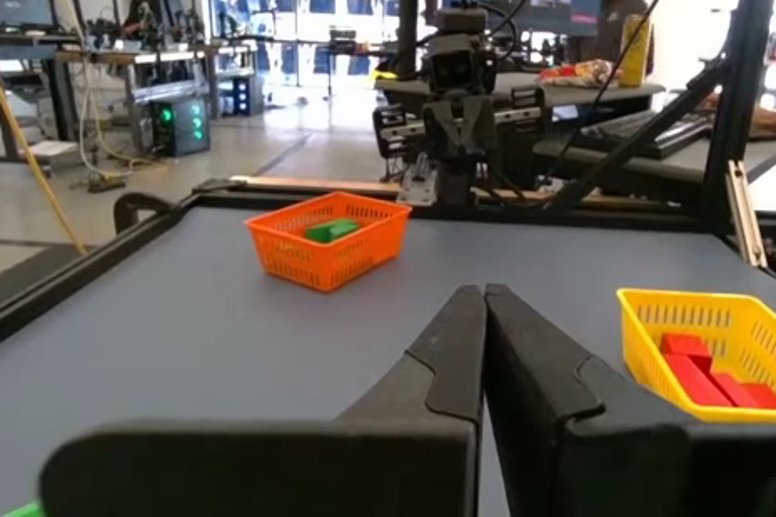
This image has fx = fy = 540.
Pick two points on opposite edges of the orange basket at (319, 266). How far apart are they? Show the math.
Real size: about 16.2 cm
Edges: (263, 263), (408, 217)
Size in pixels = sqrt((408 - 263)^2 + (263 - 217)^2) = 152 px
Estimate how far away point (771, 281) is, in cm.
59.8
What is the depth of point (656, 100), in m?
1.290
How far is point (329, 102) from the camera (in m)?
4.880
